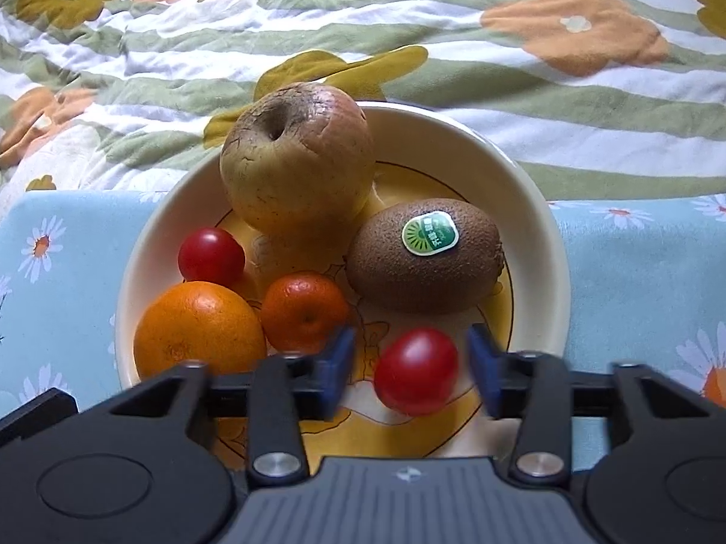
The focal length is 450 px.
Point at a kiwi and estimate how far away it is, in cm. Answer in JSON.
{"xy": [405, 264], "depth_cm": 16.9}
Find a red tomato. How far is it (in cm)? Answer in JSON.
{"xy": [416, 373], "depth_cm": 13.4}
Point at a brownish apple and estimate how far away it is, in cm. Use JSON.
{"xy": [298, 153], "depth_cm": 17.0}
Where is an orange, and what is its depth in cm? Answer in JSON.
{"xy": [202, 321], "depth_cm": 15.0}
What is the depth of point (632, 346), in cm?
17.8
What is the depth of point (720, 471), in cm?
4.6
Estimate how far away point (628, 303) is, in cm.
18.9
